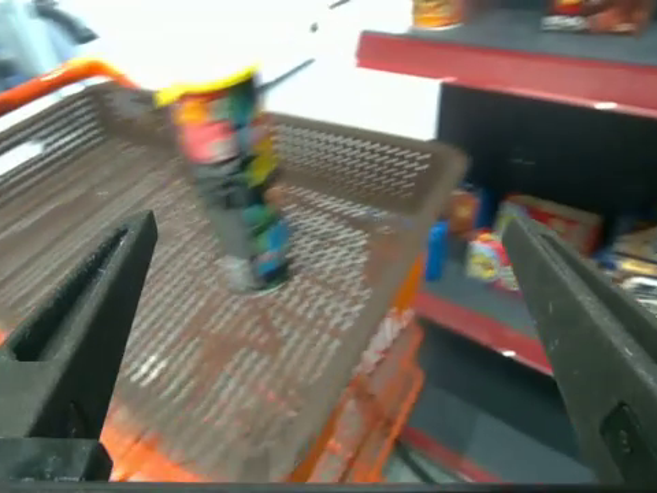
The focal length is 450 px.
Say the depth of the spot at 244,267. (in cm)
41.3 cm

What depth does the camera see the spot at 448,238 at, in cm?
84.7 cm

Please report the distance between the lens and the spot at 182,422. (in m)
0.364 m

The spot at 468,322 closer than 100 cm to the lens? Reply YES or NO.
YES

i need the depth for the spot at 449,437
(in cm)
100.8 cm

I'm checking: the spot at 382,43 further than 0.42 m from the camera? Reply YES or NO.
YES

